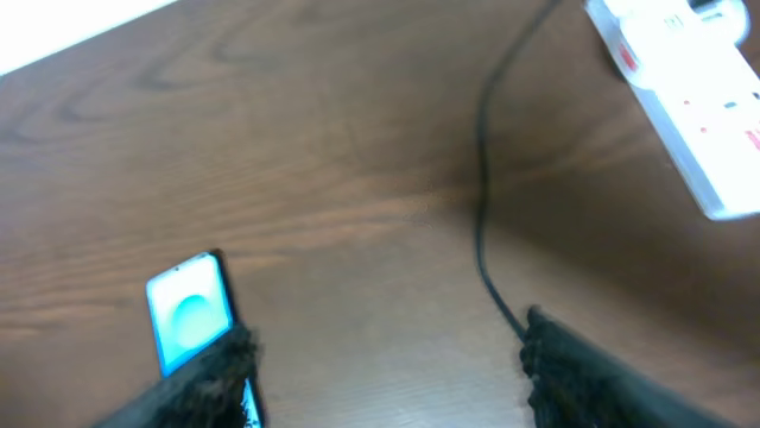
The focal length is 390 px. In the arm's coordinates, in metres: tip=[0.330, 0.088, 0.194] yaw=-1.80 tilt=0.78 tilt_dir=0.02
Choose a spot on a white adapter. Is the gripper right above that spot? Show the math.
White adapter: at (690, 75)
Going straight down, the gripper lands at: (443, 344)
Offset right in the picture ≈ 0.183 m
Offset up in the picture ≈ 0.180 m
Picture right, in the arm's axes = (cos(yaw), sin(yaw)) = (cos(-1.80), sin(-1.80)) = (-0.227, -0.974)
Picture up, in the arm's axes = (-sin(yaw), cos(yaw)) = (0.974, -0.227)
Move = offset right × picture right + offset up × picture up = 0.183 × (-0.227, -0.974) + 0.180 × (0.974, -0.227) = (0.134, -0.219) m
New position = tip + move = (0.330, 0.088) + (0.134, -0.219) = (0.464, -0.131) m
Distance to move = √(0.134² + (-0.219)²) = 0.257 m
Lined up (within 0.02 m)? 0.257 ≥ 0.02, so no
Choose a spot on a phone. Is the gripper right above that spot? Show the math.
Phone: at (191, 304)
Going straight down, the gripper lands at: (443, 344)
Offset right in the picture ≈ -0.213 m
Offset up in the picture ≈ 0.030 m
Picture right, in the arm's axes = (cos(yaw), sin(yaw)) = (cos(-1.80), sin(-1.80)) = (-0.227, -0.974)
Picture up, in the arm's axes = (-sin(yaw), cos(yaw)) = (0.974, -0.227)
Move = offset right × picture right + offset up × picture up = -0.213 × (-0.227, -0.974) + 0.030 × (0.974, -0.227) = (0.078, 0.201) m
New position = tip + move = (0.330, 0.088) + (0.078, 0.201) = (0.408, 0.289) m
Distance to move = √(0.078² + 0.201²) = 0.216 m
Lined up (within 0.02 m)? 0.216 ≥ 0.02, so no
